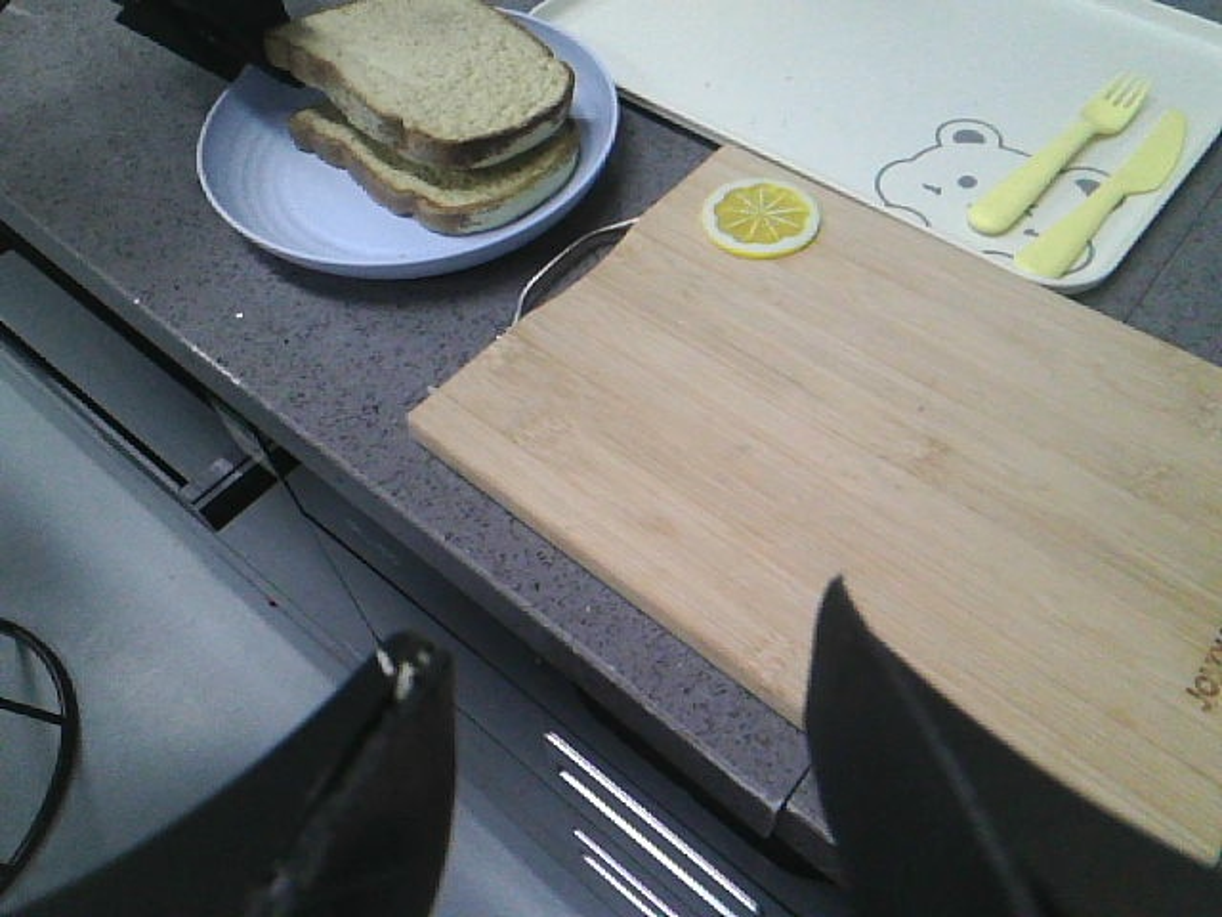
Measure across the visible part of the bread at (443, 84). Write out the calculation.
Real size: about 13.7 cm
Endpoints: (308, 84), (573, 84)
Apparent size = 573 - 308 = 265 px
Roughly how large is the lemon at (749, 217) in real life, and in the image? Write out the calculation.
Real size: about 5.7 cm
Endpoints: (701, 217), (818, 217)
Apparent size = 818 - 701 = 117 px
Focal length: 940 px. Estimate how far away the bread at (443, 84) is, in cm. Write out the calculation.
Depth = focal length * real size / apparent size = 940 * 13.7 / 265 = 48.6 cm
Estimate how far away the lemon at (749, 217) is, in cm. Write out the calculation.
Depth = focal length * real size / apparent size = 940 * 5.7 / 117 = 45.8 cm
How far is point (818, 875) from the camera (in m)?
0.40
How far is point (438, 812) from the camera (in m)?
0.11
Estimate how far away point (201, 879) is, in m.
0.07
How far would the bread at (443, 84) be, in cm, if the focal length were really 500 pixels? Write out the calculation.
Depth = focal length * real size / apparent size = 500 * 13.7 / 265 = 25.8 cm
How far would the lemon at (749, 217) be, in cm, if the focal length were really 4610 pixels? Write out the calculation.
Depth = focal length * real size / apparent size = 4610 * 5.7 / 117 = 224.6 cm
